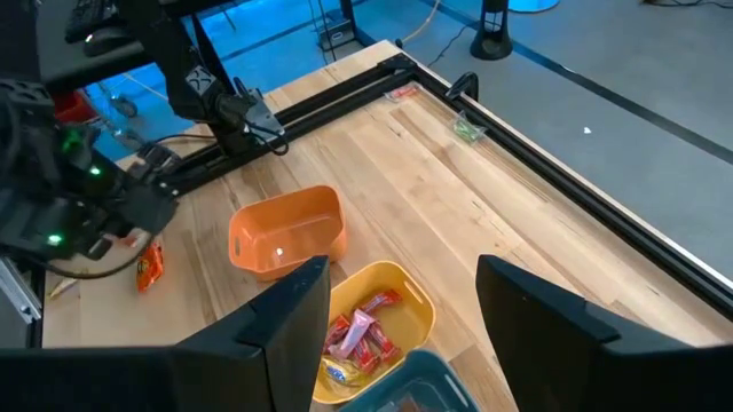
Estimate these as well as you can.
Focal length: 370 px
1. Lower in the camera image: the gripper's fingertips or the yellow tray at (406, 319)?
the yellow tray at (406, 319)
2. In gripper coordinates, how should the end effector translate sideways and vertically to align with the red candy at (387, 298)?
0.3 inches right; 8.2 inches down
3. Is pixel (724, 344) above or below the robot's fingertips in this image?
below
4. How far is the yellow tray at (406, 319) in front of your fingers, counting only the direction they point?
approx. 10.7 inches
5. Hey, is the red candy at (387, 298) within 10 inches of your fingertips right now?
no
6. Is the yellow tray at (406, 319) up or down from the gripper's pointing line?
down
